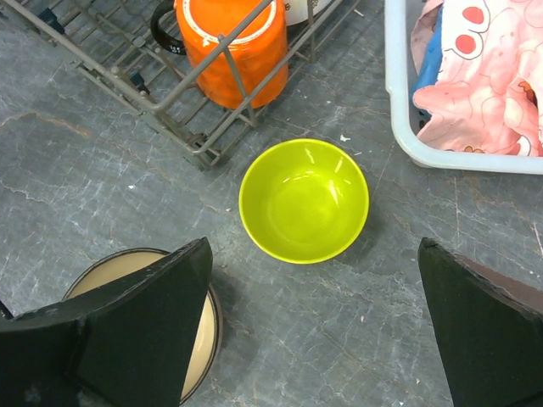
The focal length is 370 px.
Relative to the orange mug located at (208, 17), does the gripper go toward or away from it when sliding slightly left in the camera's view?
toward
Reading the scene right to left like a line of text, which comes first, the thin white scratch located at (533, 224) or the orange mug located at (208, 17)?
the thin white scratch
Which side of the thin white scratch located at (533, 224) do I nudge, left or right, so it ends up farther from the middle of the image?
left
